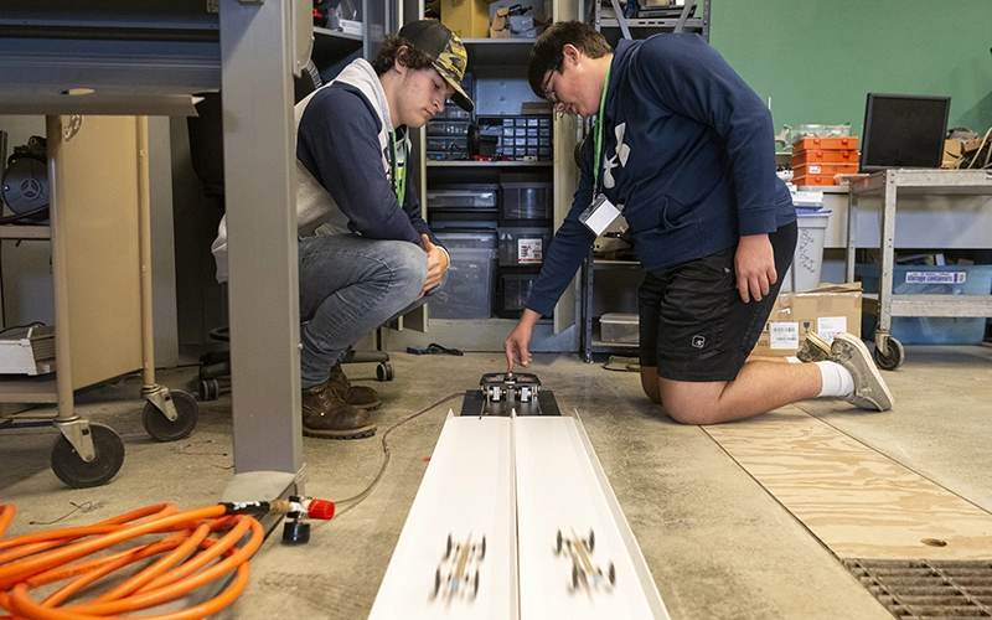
- the brown work boot @ x=332, y=416 breadth: 0.10 m
- the computer monitor width, estimated: 0.35 m
- the cardboard box @ x=810, y=318 camera distance: 2.68 m
